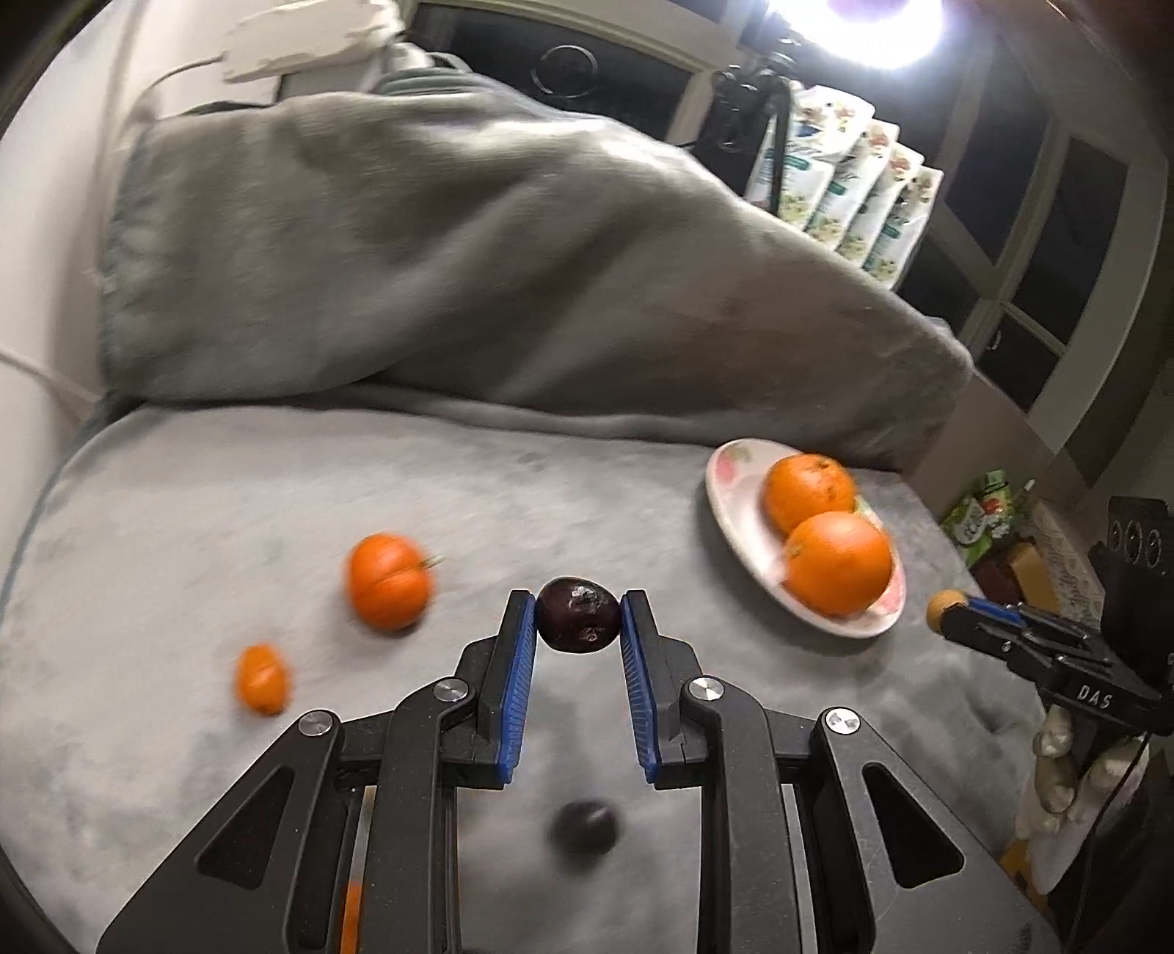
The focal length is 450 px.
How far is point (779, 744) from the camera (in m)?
0.066
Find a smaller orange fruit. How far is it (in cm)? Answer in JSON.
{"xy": [263, 680], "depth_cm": 12.9}
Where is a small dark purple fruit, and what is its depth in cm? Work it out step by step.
Pixel: (577, 610)
Endpoints: (578, 578), (578, 652)
Span in pixels = 652 − 578 = 74 px
True span ≈ 2.0 cm
Depth = focal length × true span ÷ span in pixels = 450 × 2.0 ÷ 74 = 12.2 cm
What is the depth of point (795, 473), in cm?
29.0
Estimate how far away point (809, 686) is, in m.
0.219
